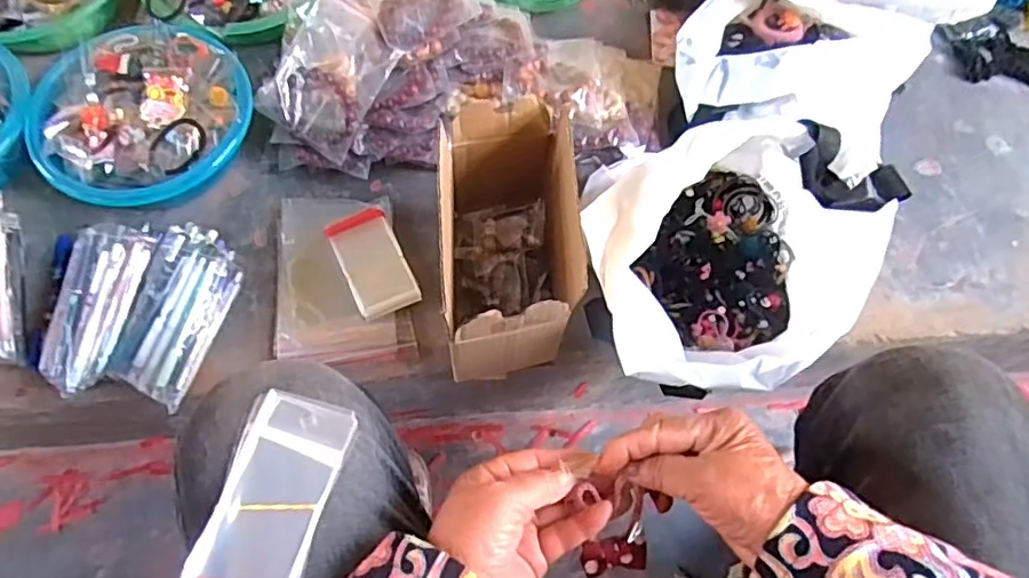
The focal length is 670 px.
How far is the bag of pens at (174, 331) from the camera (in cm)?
65.9
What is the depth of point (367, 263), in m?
0.70
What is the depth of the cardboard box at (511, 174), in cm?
63.3
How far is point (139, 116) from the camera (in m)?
0.68
